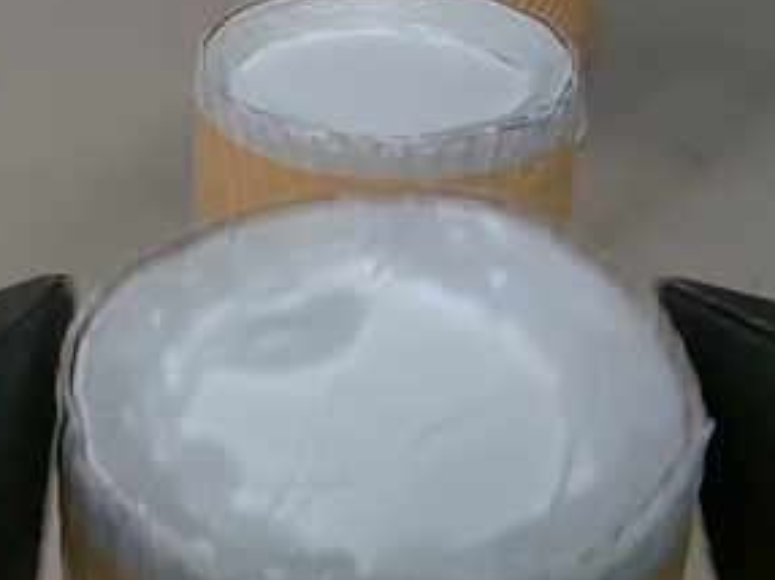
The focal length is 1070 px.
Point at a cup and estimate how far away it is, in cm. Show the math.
Location: (386, 440)
Opposite edges: (63, 542), (686, 542)
Span in pixels = 686 - 63 = 623 px
Real span: about 4.7 cm
Distance = focal length * real span / span in pixels = 1070 * 4.7 / 623 = 8.1 cm
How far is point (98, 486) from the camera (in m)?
0.08
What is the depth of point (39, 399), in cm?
9.1
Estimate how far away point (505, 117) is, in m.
0.14
